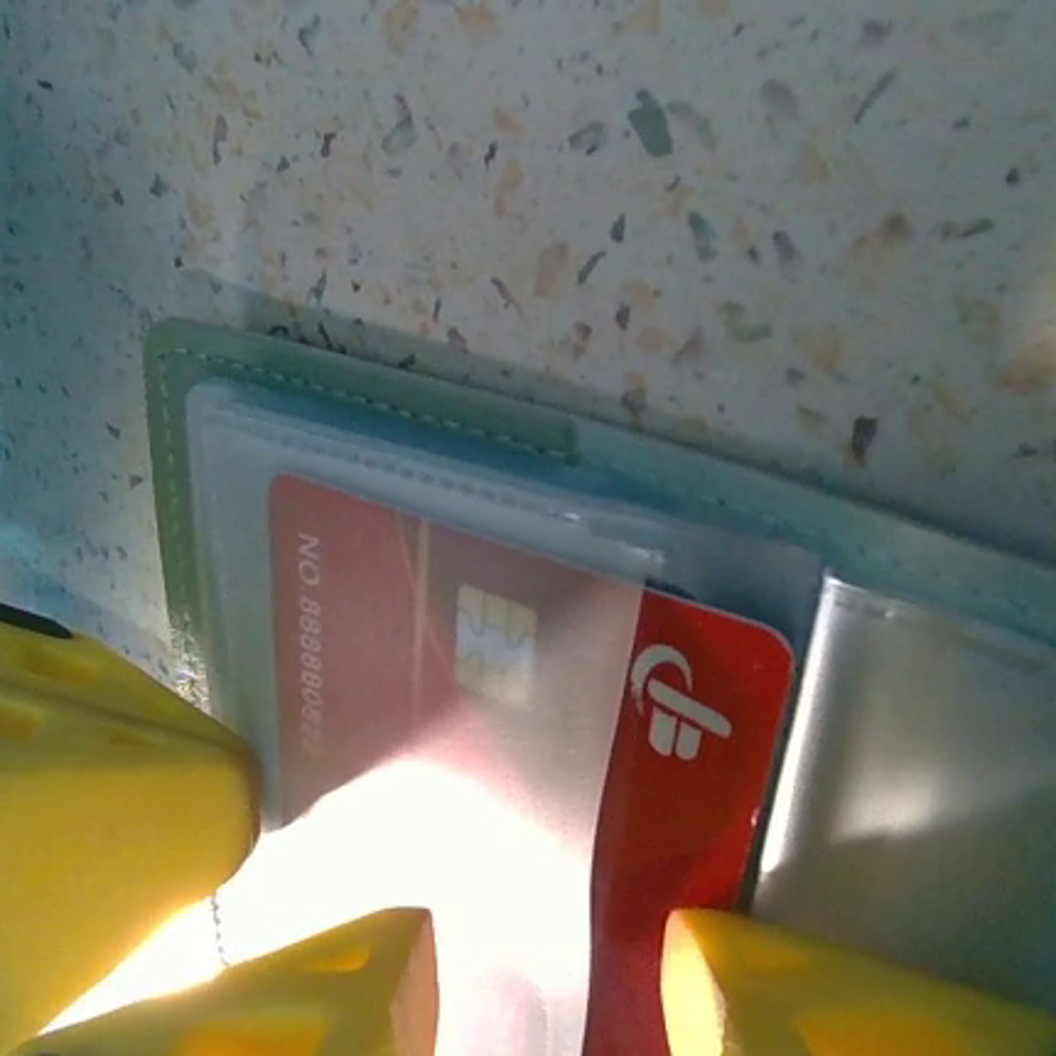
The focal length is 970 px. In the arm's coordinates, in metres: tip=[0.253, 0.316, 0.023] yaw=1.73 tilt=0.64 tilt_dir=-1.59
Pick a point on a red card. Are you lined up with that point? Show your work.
Red card: at (706, 713)
Going straight down, the gripper lands at: (591, 921)
Offset right in the image ≈ 0.012 m
Offset up in the image ≈ 0.028 m
Image right, in the arm's axes = (cos(yaw), sin(yaw)) = (cos(1.73), sin(1.73)) = (-0.159, 0.987)
Image up, in the arm's axes = (-sin(yaw), cos(yaw)) = (-0.987, -0.159)
Move = offset right × image right + offset up × image up = 0.012 × (-0.159, 0.987) + 0.028 × (-0.987, -0.159) = (-0.030, 0.007) m
Target = tip + move = (0.253, 0.316) + (-0.030, 0.007) = (0.223, 0.323) m
Distance to move = √((-0.030)² + 0.007²) = 0.031 m
Lined up (within 0.02 m)? 0.031 ≥ 0.02, so no
